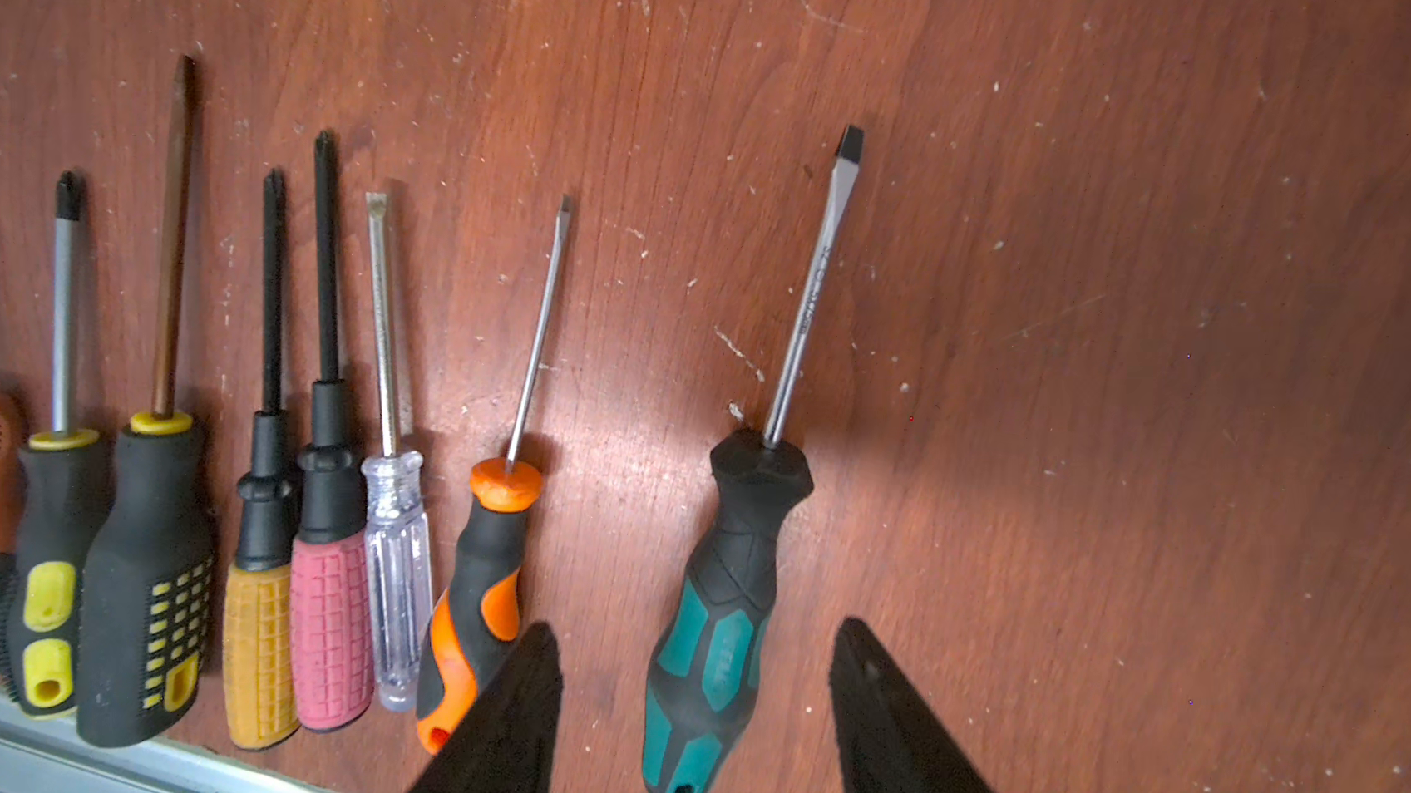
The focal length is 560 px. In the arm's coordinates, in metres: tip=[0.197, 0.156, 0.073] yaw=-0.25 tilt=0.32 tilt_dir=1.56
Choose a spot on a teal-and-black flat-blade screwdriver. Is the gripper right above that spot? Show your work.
Teal-and-black flat-blade screwdriver: pixel (732, 598)
Where the gripper would land: (727, 523)
Gap right in the picture ~ 0.002 m
Gap up in the picture ~ -0.018 m
Picture right, in the arm's axes = (cos(yaw), sin(yaw)) = (cos(-0.25), sin(-0.25)) = (0.969, -0.247)
Picture up, in the arm's axes = (-sin(yaw), cos(yaw)) = (0.247, 0.969)
Move = gap right * picture right + gap up * picture up = 0.002 * (0.969, -0.247) + (-0.018) * (0.247, 0.969) = (-0.003, -0.018) m
Goal = tip + move = (0.197, 0.156) + (-0.003, -0.018) = (0.194, 0.138) m
Length of the move = sqrt((-0.003)**2 + (-0.018)**2) = 0.018 m
Lined up (within 0.02 m)? 0.018 < 0.02, so yes
